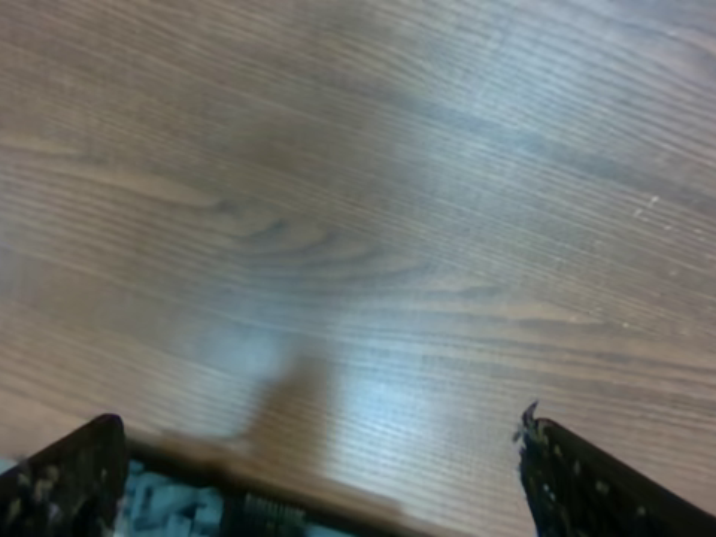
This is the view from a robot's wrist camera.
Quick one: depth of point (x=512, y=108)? 278 millimetres.
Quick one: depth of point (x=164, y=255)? 311 millimetres.
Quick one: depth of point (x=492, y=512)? 367 millimetres.
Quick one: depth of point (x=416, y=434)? 348 millimetres.
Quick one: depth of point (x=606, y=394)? 332 millimetres.
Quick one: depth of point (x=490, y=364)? 328 millimetres.
